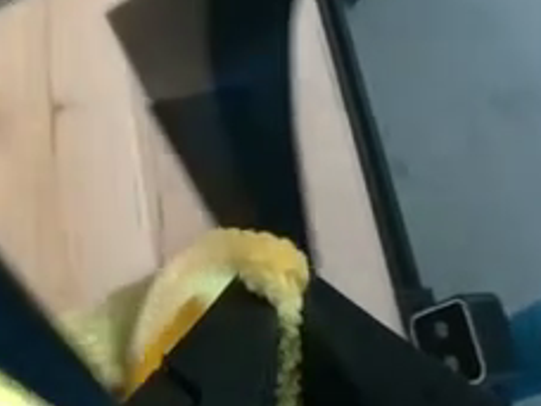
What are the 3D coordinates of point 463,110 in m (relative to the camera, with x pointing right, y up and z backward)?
(0.432, 0.210, -1.768)

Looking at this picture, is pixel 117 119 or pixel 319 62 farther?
pixel 319 62

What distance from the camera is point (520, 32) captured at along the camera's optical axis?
1971mm

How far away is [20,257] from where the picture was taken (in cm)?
35.7

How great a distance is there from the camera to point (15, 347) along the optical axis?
11.2 cm

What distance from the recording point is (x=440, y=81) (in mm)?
1776

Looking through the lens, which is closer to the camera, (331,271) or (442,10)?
(331,271)

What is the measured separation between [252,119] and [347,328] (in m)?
0.05

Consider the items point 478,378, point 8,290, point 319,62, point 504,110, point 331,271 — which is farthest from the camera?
point 504,110

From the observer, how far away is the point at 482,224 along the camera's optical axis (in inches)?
65.23

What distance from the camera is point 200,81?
0.12 meters

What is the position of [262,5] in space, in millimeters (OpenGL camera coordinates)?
(-1, 30, -118)

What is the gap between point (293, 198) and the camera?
0.13 meters

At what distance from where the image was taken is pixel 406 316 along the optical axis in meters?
0.44

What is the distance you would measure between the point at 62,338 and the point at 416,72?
1704 mm

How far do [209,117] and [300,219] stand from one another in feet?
0.08

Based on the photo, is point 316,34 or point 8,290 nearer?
point 8,290

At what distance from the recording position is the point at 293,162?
0.13 meters

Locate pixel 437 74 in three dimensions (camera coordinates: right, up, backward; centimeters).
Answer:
(37.8, 29.4, -178.0)

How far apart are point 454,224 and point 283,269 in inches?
61.72

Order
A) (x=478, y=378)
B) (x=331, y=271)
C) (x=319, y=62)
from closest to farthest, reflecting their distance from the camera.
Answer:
(x=478, y=378) < (x=331, y=271) < (x=319, y=62)

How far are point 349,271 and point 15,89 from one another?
0.21m

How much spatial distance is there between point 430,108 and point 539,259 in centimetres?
39.8
